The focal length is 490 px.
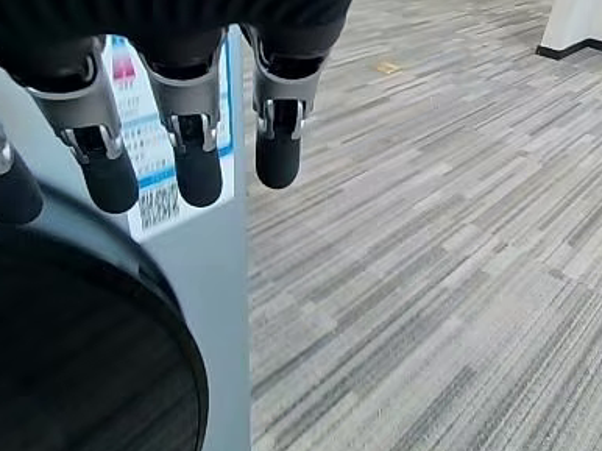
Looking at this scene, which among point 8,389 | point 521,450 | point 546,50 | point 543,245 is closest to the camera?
point 8,389

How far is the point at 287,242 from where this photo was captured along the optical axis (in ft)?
3.410

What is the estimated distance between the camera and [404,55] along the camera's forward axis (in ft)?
6.504

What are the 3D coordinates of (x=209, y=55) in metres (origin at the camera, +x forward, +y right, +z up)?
(0.089, -0.016, 0.031)

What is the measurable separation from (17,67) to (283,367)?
2.518ft

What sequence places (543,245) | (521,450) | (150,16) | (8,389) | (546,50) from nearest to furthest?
(150,16)
(8,389)
(521,450)
(543,245)
(546,50)

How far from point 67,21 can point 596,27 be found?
2.726 meters

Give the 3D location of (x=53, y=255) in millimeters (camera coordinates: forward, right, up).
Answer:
(207, -100, -12)

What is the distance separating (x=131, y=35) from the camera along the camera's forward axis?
0.063 m

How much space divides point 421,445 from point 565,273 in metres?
0.513

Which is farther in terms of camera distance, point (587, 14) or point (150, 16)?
point (587, 14)

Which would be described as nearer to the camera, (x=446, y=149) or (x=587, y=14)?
(x=446, y=149)

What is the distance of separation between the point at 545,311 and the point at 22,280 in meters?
0.935

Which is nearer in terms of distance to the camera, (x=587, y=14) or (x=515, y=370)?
(x=515, y=370)

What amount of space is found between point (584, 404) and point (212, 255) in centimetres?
73.7

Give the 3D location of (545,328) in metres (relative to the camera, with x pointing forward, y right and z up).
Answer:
(0.893, 0.448, -0.188)

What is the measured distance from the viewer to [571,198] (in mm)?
1198

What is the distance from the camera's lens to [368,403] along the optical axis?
0.759 m

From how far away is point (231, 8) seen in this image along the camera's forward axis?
2.49 inches

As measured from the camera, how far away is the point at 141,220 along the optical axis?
0.266 metres

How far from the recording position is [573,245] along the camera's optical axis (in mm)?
1061

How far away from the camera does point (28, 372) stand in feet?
0.666

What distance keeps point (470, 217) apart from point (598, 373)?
418mm
